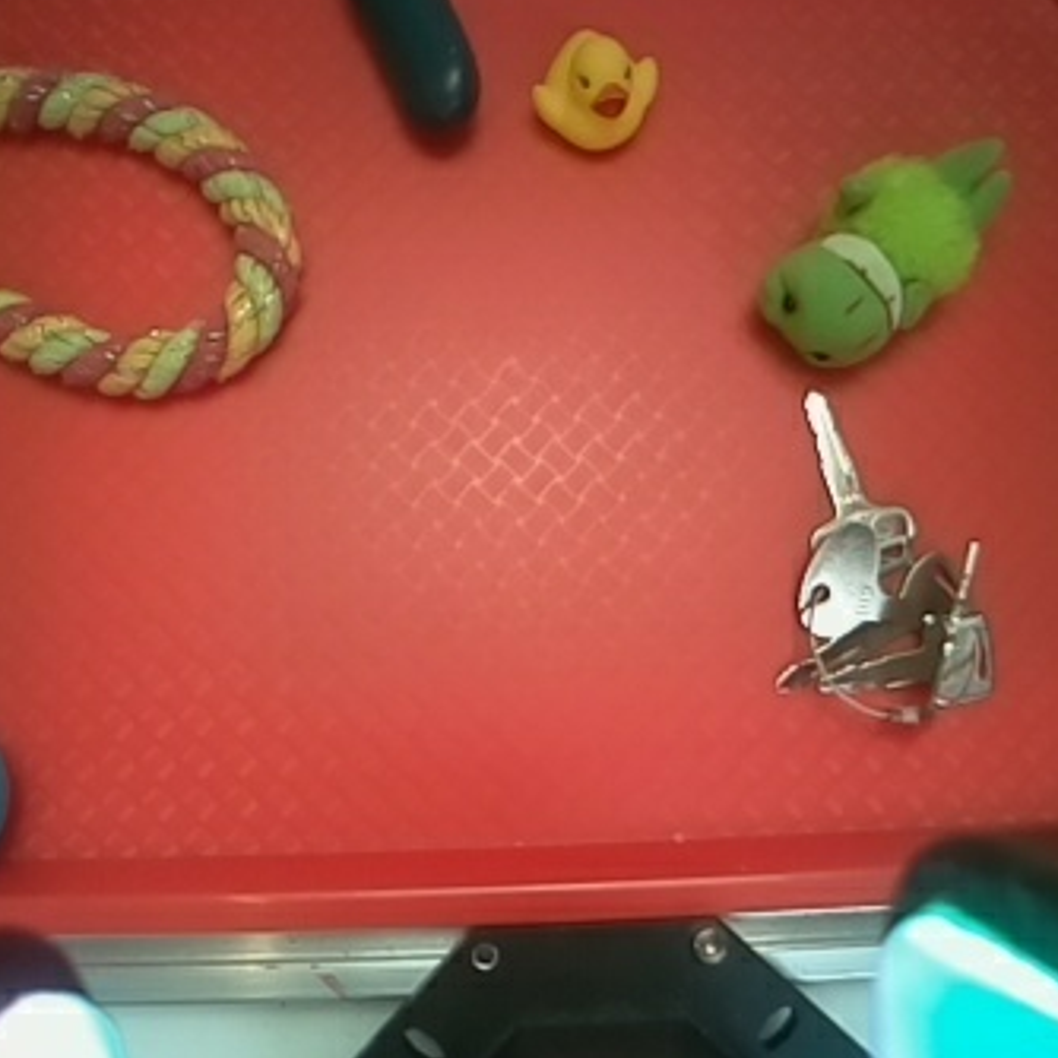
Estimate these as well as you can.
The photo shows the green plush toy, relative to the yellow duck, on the right.
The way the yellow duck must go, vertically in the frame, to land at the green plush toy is down.
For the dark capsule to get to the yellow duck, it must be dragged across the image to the right.
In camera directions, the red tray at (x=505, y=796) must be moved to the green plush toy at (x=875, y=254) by 9.9 cm right, 14.7 cm up and 2.1 cm back.
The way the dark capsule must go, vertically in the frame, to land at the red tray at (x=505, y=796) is down.
